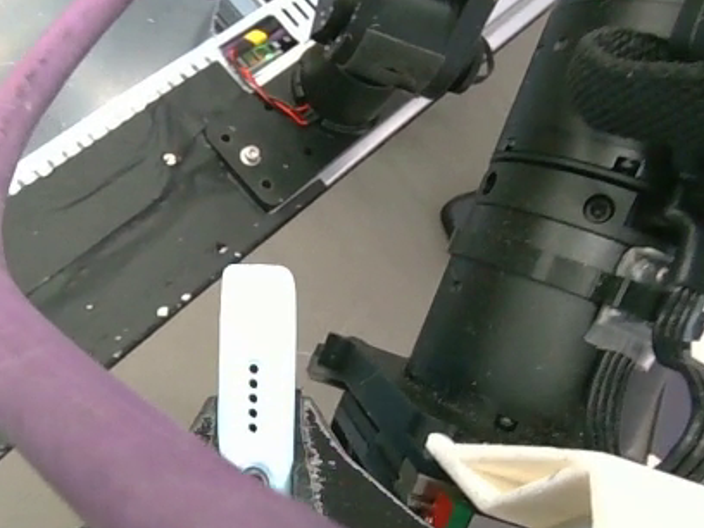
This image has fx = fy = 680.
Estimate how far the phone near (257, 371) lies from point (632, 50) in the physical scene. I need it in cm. I get 9.6 cm.
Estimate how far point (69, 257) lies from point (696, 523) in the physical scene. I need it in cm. I get 37.1 cm.
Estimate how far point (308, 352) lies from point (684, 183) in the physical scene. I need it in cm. I get 31.9 cm.
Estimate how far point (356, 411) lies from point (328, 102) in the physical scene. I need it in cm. I get 30.7 cm.
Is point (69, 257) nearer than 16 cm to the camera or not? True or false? false
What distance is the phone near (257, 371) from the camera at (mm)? It's 102 mm away.
